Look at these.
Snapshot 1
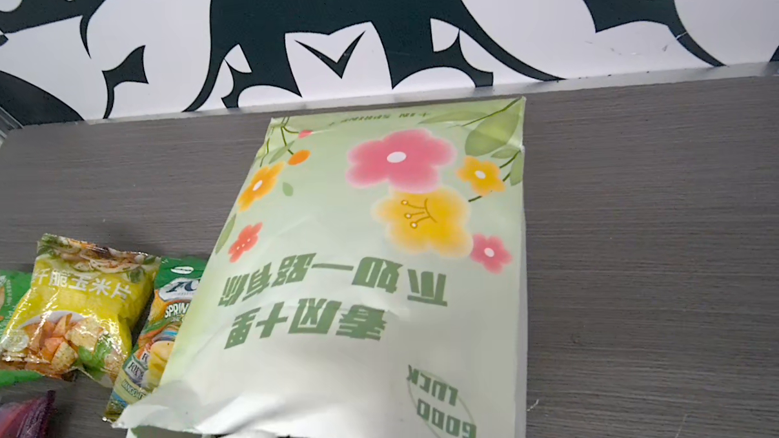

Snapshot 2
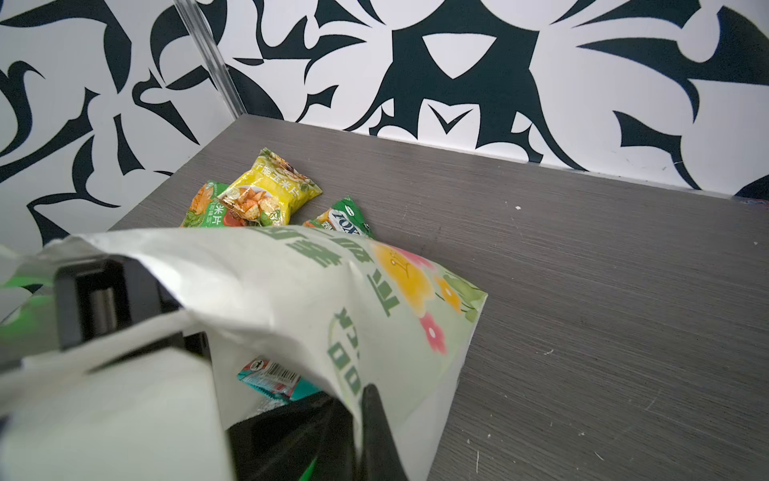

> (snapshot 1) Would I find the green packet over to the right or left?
left
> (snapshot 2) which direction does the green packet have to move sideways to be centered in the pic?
right
